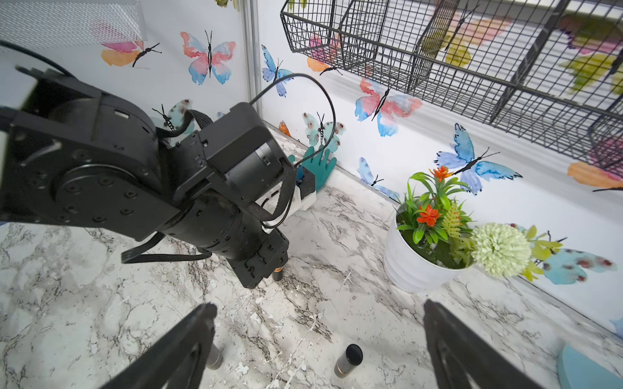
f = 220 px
### For alignment with the black open-ended cylinder @ <348, 360>, what lateral step should the arm take, in centimetres? Just the number. Use signs: + is right.
+3.8

### How far does the arm still need to advance before the fingertips are even with the black open-ended cylinder @ <348, 360>, in centimetres? Just the number.
7.7

